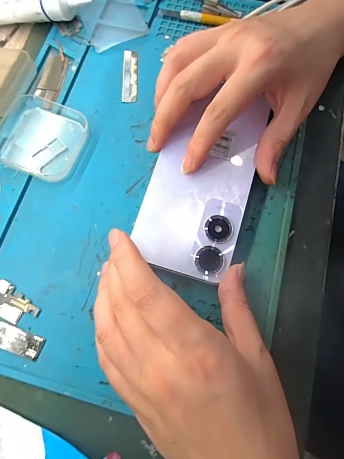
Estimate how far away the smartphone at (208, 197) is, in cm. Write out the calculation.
Edges: (261, 96), (204, 282)
True size across the view ≈ 14.4 cm
Size in pixels = √((261 − 204)² + (282 − 96)²) = 195 px
Focal length ≈ 320 px
Distance from the camera = focal length × true size ÷ size in pixels = 320 × 14.4 ÷ 195 = 23.6 cm
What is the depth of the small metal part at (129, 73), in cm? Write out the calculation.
Edges: (131, 50), (128, 103)
True size across the view ≈ 4.7 cm
Size in pixels = √((131 − 128)² + (103 − 50)²) = 53 px
Distance from the camera = focal length × true size ÷ size in pixels = 320 × 4.7 ÷ 53 = 28.4 cm
